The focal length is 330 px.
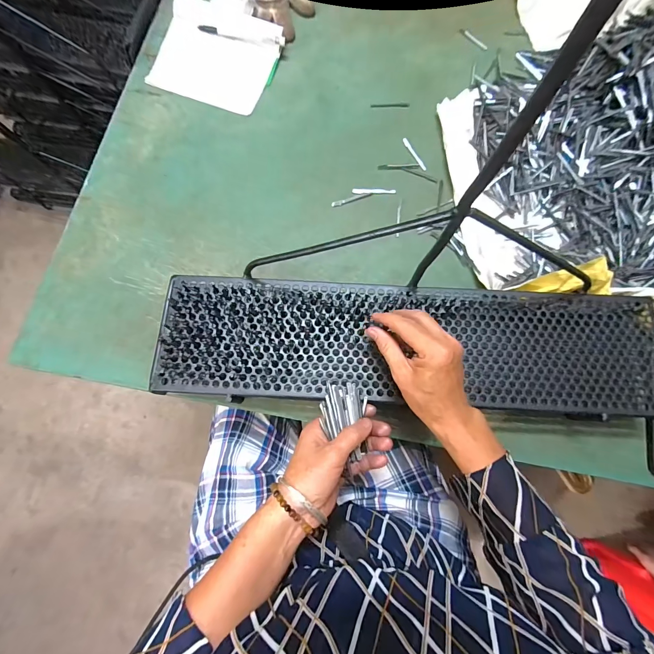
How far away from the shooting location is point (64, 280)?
489 millimetres

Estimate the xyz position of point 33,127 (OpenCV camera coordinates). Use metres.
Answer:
(-0.988, -0.670, 1.104)

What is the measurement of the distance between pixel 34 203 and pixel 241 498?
1.41m

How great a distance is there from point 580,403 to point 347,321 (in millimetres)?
282

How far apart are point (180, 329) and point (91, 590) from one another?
1.01m

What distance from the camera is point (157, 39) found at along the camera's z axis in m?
0.61

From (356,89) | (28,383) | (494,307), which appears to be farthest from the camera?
(28,383)

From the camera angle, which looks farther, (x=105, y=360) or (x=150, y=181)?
(x=150, y=181)

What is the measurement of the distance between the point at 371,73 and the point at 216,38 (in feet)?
0.93

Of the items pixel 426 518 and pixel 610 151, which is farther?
pixel 610 151

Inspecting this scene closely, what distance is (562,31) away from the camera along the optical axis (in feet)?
1.95

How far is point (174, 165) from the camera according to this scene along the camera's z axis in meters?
0.53

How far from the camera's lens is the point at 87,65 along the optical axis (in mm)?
832

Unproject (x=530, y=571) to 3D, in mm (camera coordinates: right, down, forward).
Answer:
(171, 206, 277)

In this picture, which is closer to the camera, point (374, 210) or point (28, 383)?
point (374, 210)

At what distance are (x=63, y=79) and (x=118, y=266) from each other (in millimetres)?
820

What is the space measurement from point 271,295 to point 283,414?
0.15m

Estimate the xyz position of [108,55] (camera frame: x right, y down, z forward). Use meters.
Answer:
(-0.553, -0.685, 0.829)

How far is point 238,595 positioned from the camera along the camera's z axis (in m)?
0.27

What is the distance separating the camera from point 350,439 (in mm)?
322

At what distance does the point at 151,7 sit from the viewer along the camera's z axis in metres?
0.63

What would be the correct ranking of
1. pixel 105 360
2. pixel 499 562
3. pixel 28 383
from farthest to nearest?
pixel 28 383 > pixel 105 360 > pixel 499 562

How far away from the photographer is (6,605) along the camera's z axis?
3.077ft
